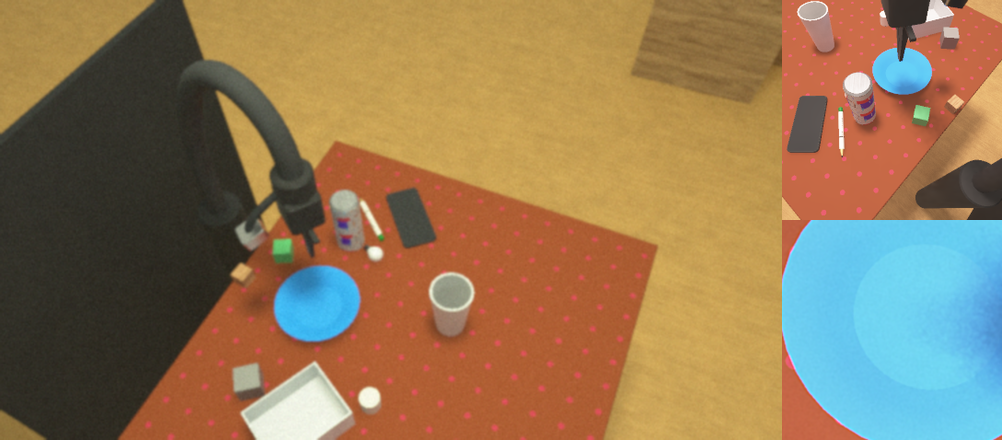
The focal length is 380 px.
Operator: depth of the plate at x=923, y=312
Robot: approximately 224 mm
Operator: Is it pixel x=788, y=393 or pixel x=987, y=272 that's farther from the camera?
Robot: pixel x=788, y=393
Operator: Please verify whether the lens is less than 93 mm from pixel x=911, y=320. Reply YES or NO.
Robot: NO
